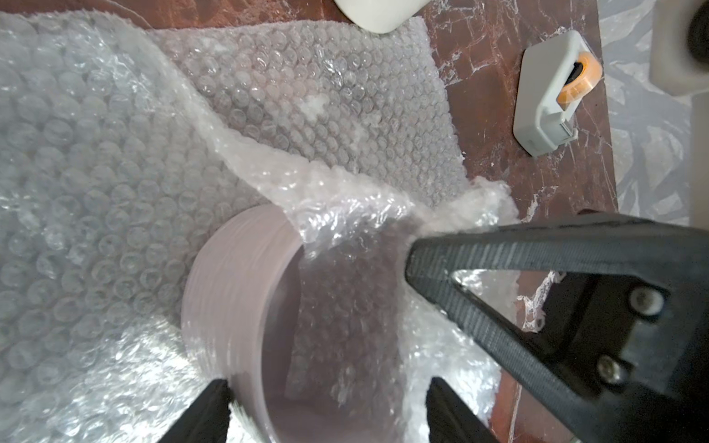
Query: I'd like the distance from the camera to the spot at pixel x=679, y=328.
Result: 3.5 inches
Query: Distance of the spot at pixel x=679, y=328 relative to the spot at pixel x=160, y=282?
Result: 7.4 inches
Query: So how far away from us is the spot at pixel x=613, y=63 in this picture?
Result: 23.2 inches
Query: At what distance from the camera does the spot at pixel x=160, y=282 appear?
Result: 5.6 inches
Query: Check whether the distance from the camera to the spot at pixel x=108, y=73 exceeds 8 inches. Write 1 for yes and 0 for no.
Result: 0
